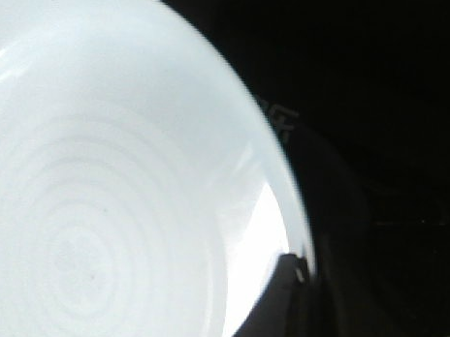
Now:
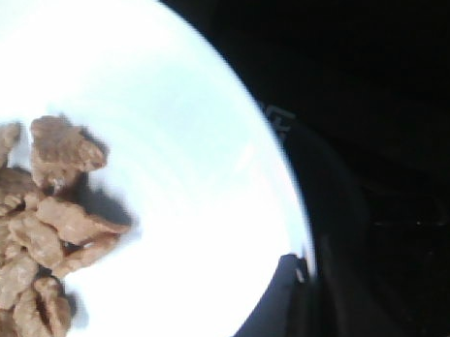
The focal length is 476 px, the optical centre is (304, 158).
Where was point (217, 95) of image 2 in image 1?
[218, 94]
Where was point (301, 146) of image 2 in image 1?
[303, 145]
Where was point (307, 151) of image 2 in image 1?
[309, 150]
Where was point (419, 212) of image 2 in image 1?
[421, 211]
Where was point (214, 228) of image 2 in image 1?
[215, 226]
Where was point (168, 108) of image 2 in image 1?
[169, 107]
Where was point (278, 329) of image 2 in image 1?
on the gripper
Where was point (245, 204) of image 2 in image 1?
[246, 203]
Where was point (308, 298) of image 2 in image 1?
on the gripper
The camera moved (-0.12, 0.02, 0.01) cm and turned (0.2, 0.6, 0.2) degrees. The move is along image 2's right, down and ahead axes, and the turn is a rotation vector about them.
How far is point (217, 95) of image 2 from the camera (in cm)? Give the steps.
In image 1: (218, 94)
Lens distortion: small
With the camera's turn undone = (218, 94) rotated by (-0.2, -0.6, -0.2) degrees = (213, 96)
Parallax in x = 213 - 217 = -4 px, too small to triangulate
Estimated depth ~ 12.8 cm
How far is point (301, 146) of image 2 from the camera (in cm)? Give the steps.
In image 1: (303, 145)
Lens distortion: small
With the camera's turn undone = (303, 145) rotated by (-0.2, -0.6, -0.2) degrees = (298, 147)
Parallax in x = 298 - 301 = -3 px, too small to triangulate
Estimated depth ~ 20.3 cm
